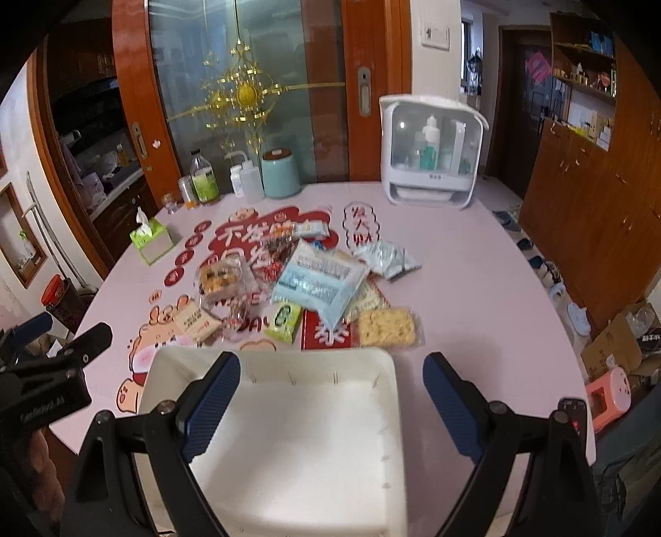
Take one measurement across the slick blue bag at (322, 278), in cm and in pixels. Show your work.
Actual size ≈ 10.6 cm
Edges: (307, 309), (335, 253)
Size in pixels = √((335 - 307)² + (309 - 253)²) = 63 px
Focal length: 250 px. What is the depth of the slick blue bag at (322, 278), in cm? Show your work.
Depth = focal length · actual size / size in pixels = 250 · 10.6 / 63 = 42.1 cm
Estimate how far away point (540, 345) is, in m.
0.331
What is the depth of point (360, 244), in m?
0.539
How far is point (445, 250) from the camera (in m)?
0.512
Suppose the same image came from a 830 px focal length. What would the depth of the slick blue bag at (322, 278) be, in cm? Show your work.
Depth = focal length · actual size / size in pixels = 830 · 10.6 / 63 = 139.7 cm
